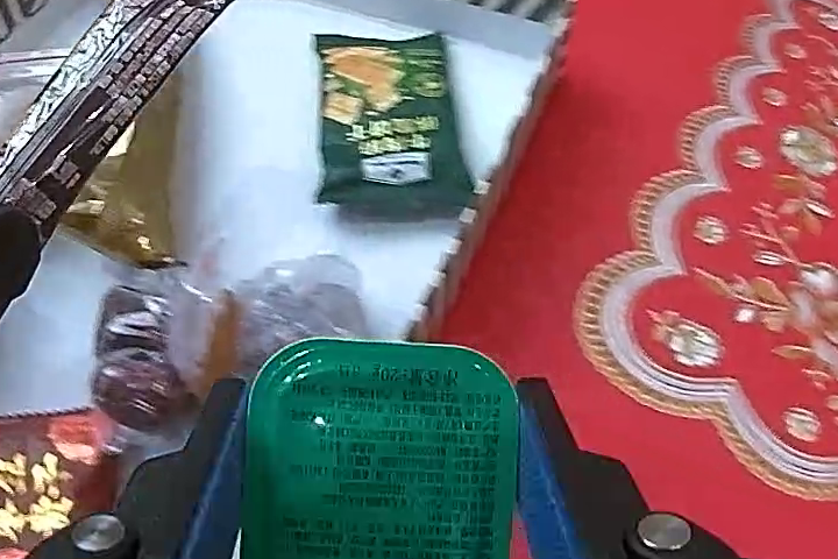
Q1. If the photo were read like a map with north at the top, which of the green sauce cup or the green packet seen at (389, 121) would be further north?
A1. the green packet

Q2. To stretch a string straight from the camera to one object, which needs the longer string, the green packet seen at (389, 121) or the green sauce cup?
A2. the green packet

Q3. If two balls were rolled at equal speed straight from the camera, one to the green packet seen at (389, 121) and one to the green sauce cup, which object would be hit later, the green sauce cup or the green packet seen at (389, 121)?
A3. the green packet

